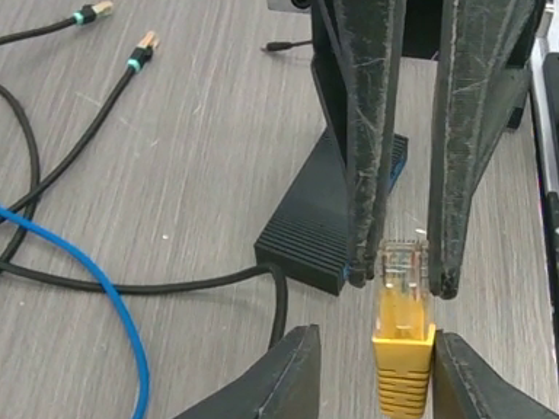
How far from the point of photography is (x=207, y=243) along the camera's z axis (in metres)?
0.49

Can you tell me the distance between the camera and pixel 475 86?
0.388ft

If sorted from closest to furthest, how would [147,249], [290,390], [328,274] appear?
[290,390]
[328,274]
[147,249]

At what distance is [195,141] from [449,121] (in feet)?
1.46

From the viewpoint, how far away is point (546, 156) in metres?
0.51

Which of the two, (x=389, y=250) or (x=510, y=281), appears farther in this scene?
(x=510, y=281)

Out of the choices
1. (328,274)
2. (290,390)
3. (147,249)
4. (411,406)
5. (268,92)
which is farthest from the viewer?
(268,92)

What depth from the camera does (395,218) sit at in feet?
1.60

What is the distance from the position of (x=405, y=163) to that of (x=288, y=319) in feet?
0.55

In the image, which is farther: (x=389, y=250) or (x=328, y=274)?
(x=328, y=274)

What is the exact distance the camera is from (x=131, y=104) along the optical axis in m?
0.58

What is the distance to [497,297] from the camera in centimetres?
44.0

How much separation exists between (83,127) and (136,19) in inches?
5.45

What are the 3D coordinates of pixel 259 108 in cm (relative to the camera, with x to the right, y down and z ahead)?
(-1.5, -8.7, 56.8)

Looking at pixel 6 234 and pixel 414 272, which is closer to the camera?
pixel 414 272

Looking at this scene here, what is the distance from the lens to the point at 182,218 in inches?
19.91

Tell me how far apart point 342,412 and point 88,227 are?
0.796 ft

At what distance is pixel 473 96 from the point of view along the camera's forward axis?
118 mm

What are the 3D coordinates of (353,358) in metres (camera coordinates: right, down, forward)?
(0.051, 0.102, 0.424)

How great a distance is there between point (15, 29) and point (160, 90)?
0.17 metres

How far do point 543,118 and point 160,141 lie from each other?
0.33 meters

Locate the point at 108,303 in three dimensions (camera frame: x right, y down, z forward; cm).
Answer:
(-11.9, 6.8, 46.8)

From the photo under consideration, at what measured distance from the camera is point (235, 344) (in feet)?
1.44
